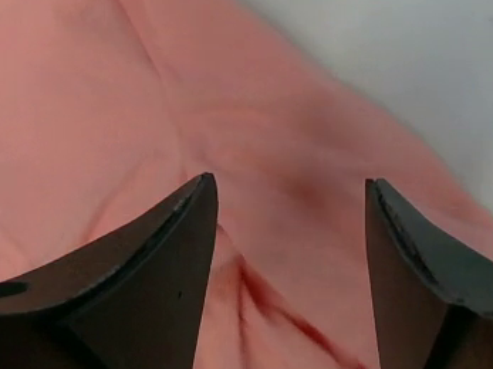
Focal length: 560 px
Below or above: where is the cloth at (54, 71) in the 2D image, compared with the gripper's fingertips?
above
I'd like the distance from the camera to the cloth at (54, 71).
10.6 in
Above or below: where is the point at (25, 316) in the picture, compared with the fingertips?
below
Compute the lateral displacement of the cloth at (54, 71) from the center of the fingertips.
4.7 in left
